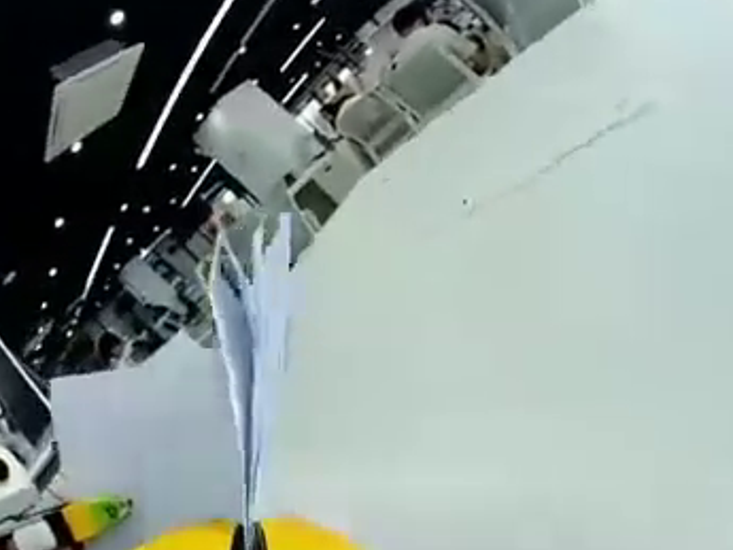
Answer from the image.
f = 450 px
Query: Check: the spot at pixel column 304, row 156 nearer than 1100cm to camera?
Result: yes
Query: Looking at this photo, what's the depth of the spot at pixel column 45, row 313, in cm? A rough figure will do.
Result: It's about 471cm away.
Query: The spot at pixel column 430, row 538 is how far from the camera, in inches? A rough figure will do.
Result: Somewhere near 7in.
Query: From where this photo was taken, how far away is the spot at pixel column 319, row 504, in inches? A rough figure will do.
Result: Depth: 10in.
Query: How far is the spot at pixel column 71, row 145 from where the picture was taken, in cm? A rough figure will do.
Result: 305cm from the camera.
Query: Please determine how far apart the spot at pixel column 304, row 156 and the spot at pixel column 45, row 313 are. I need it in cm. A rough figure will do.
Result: Somewhere around 451cm.
